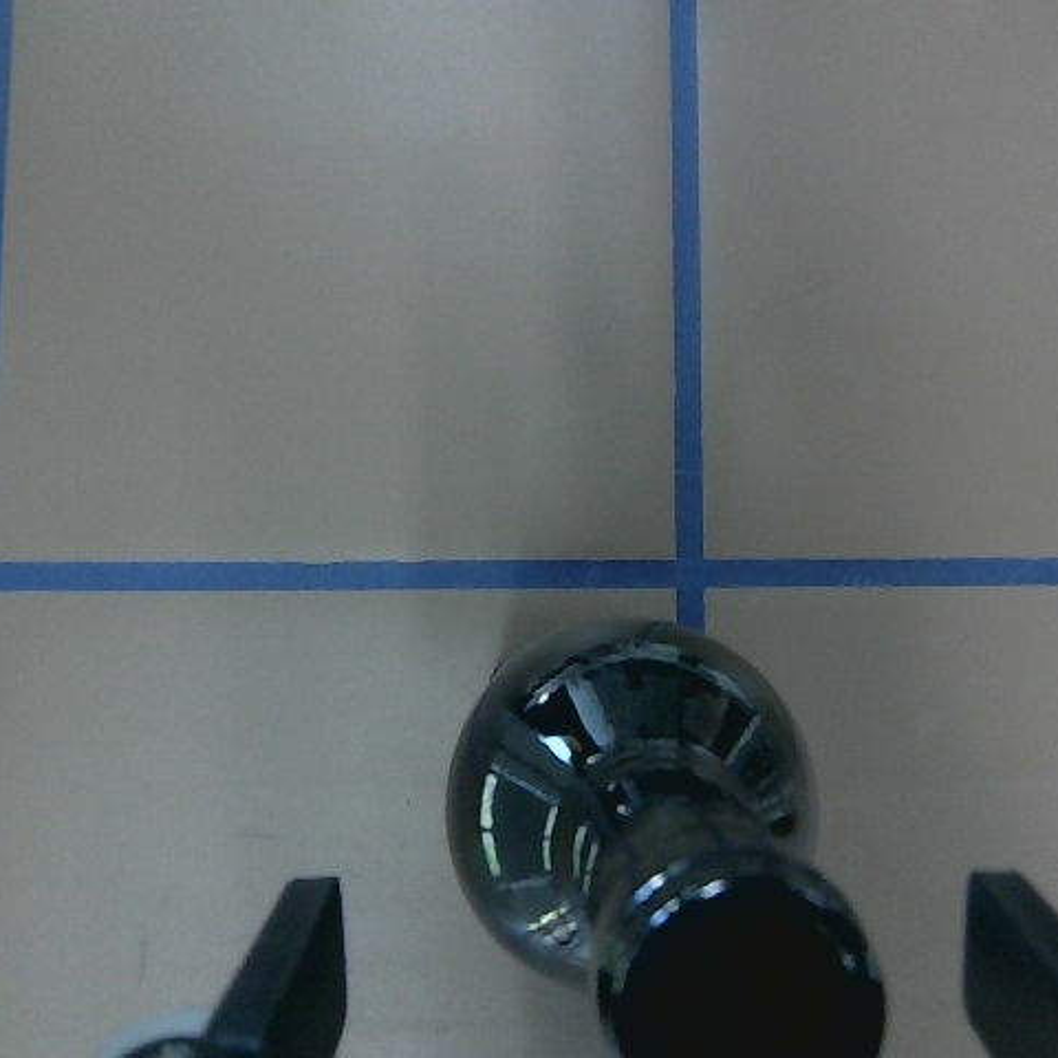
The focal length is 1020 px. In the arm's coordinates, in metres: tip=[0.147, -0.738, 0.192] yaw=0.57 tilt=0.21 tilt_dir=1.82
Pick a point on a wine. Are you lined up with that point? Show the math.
Wine: pixel (618, 792)
Spot straight below the gripper: (647, 898)
Gap right in the image ~ -0.005 m
Gap up in the image ~ 0.018 m
Image right, in the arm's axes = (cos(yaw), sin(yaw)) = (cos(0.57), sin(0.57)) = (0.842, 0.540)
Image up, in the arm's axes = (-sin(yaw), cos(yaw)) = (-0.540, 0.842)
Move = gap right * image right + gap up * image up = -0.005 * (0.842, 0.540) + 0.018 * (-0.540, 0.842) = (-0.014, 0.012) m
Target = tip + move = (0.147, -0.738) + (-0.014, 0.012) = (0.133, -0.726) m
Distance to move = sqrt((-0.014)**2 + 0.012**2) = 0.018 m
Lined up (within 0.02 m)? 0.018 < 0.02, so yes
